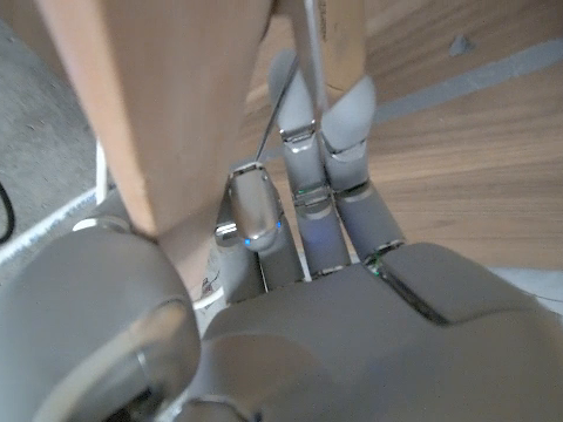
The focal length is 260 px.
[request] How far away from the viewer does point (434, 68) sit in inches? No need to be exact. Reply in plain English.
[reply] It's roughly 10 inches from the lens.
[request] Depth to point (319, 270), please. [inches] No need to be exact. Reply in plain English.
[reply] 4 inches.
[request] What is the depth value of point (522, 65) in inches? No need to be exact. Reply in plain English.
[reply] It's about 9 inches away.
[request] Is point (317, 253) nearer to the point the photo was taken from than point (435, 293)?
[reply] no
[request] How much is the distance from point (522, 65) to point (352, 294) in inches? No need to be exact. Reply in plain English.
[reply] They're about 10 inches apart.
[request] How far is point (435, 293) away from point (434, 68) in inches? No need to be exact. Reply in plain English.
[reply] I'd say 10 inches.
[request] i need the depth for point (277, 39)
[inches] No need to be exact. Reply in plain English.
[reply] Maybe 11 inches.
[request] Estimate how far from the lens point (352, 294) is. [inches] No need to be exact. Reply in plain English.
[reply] I'd estimate 3 inches.
